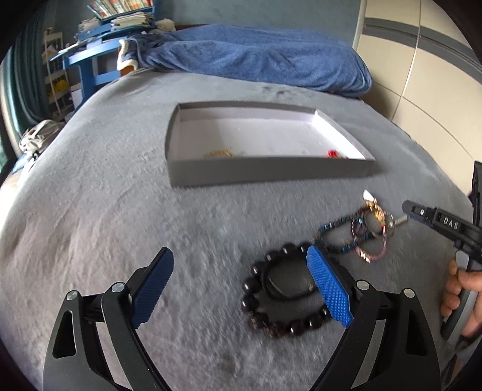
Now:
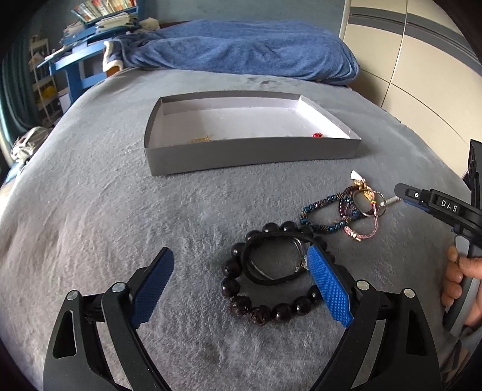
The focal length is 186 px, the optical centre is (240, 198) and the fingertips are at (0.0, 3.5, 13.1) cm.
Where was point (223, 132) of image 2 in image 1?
[241, 145]
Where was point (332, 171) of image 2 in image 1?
[345, 191]
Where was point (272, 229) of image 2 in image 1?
[290, 249]
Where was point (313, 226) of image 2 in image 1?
[327, 246]
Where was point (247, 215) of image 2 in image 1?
[266, 233]
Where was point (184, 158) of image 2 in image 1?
[205, 172]
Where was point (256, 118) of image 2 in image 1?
[273, 132]
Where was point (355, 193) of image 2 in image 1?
[366, 214]
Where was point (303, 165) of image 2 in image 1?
[318, 184]
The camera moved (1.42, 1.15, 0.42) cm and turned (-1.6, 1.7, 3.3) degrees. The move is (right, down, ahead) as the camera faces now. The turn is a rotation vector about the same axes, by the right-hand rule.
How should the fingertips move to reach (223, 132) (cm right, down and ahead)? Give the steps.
Same point in image 1: (241, 145)
Lens distortion: small
Without the rotation = (241, 145) rotated by (1.6, -1.7, -3.3) degrees = (232, 140)
Parallax in x = 232 - 223 = 9 px, too small to triangulate
Depth by eye ≈ 27.0 cm
Right of the camera ≈ -2.7 cm
Down from the camera ≈ -10.1 cm
From the fingertips = (right, down, depth) - fingertips = (-2.7, -10.1, 27.0) - (0.0, 3.5, 13.1) = (-2.7, -13.6, 13.9) cm
Between the fingers? no
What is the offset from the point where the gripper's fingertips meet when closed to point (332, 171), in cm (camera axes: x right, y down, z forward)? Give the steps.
Same point in image 1: (345, 191)
Lens distortion: too large to triangulate
Depth by eye ≈ 22.7 cm
Right of the camera ≈ 12.3 cm
Down from the camera ≈ -3.6 cm
From the fingertips = (right, down, depth) - fingertips = (12.3, -3.6, 22.7) - (0.0, 3.5, 13.1) = (12.3, -7.1, 9.6) cm
Between the fingers? no
